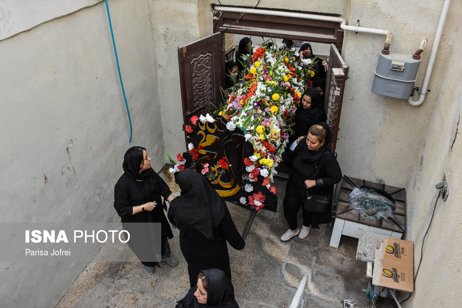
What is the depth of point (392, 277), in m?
3.172
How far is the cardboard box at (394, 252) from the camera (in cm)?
339.6
